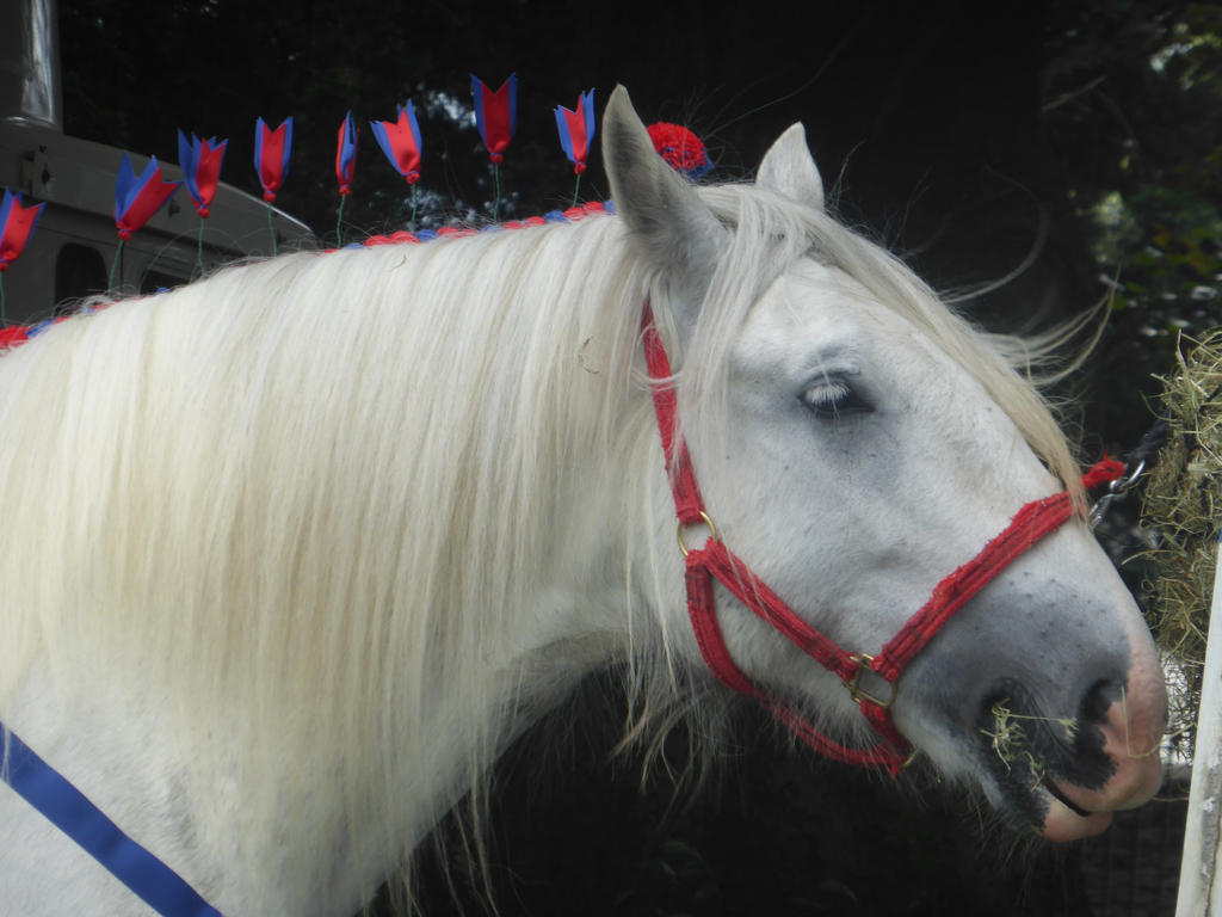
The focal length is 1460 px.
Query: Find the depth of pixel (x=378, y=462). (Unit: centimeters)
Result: about 109.9 centimeters
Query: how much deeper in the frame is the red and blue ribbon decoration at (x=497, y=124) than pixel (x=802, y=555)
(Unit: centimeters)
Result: about 30.5 centimeters
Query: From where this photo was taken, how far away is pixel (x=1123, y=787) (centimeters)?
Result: about 100.5 centimeters
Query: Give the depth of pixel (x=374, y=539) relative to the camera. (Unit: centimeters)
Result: about 109.6 centimeters
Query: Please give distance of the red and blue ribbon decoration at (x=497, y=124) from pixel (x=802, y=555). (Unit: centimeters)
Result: about 55.0 centimeters
